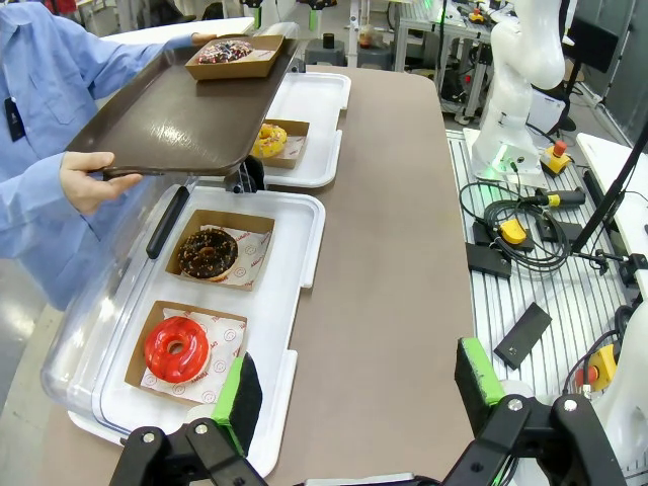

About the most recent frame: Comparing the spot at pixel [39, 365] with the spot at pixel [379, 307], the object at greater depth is the spot at pixel [39, 365].
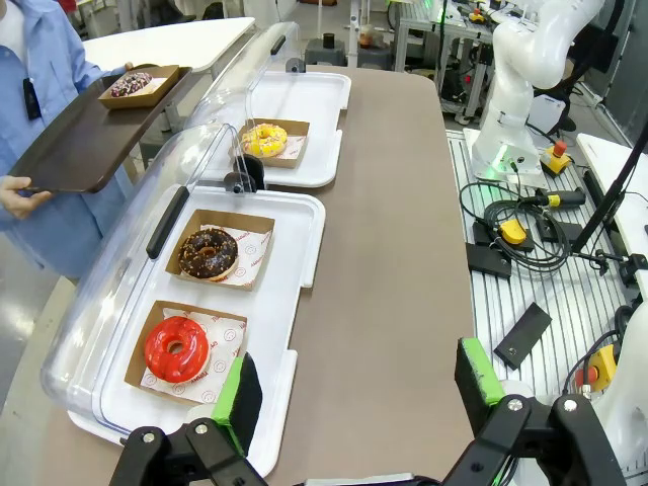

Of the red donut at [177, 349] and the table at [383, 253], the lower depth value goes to the red donut.
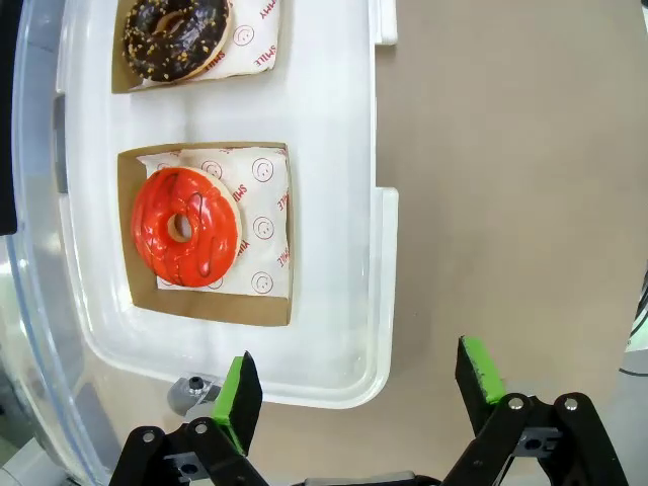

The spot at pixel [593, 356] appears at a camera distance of 26.7 cm.
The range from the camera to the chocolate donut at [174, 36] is 22.5 cm.
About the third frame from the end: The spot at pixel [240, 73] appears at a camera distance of 52.2 cm.
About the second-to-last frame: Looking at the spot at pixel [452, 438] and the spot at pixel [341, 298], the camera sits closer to the spot at pixel [452, 438].
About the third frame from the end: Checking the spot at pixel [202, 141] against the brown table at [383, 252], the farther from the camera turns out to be the brown table at [383, 252].
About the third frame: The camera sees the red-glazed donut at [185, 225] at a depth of 26.5 cm.
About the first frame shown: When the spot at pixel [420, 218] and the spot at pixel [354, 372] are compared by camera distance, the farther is the spot at pixel [420, 218].
